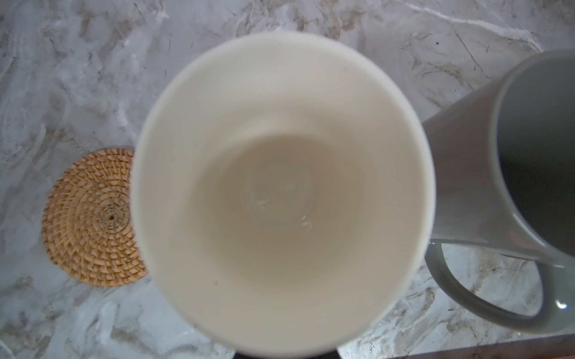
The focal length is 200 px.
Give an estimate of the distance between the surface at (207, 46) and the tan woven coaster at (86, 217).
(A) 102 mm
(B) 178 mm
(C) 310 mm

B

Camera distance of the tan woven coaster at (86, 217)?
(A) 344 mm
(B) 167 mm
(C) 82 mm

B

Tell which is farther away: the surface at (498, 11) or the surface at (207, 46).
(A) the surface at (207, 46)
(B) the surface at (498, 11)

B

Let me know the depth of the surface at (523, 185).
(A) 78 mm
(B) 122 mm

B

Would you say the surface at (55, 114) or the surface at (399, 46) is farther from the camera?
(A) the surface at (399, 46)
(B) the surface at (55, 114)

A

Report the depth value at the surface at (153, 59).
(A) 192 mm
(B) 109 mm
(C) 338 mm
(D) 62 mm

A

Report the depth value at the surface at (277, 16).
(A) 388 mm
(B) 110 mm
(C) 730 mm
(D) 207 mm

D

